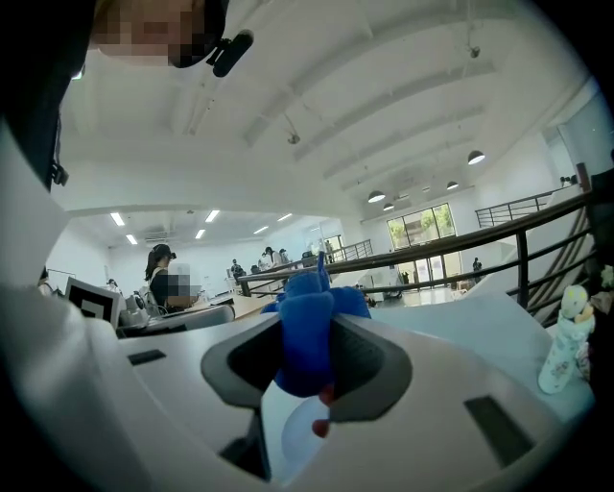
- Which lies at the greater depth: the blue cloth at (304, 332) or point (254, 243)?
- That's point (254, 243).
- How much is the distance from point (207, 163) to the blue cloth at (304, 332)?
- Close to 3.01 m.
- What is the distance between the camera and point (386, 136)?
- Roughly 3.15 m.
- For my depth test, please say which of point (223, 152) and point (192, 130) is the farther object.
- Point (223, 152), I'd say.
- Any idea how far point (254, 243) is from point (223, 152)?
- Straight line: 5.01 m.
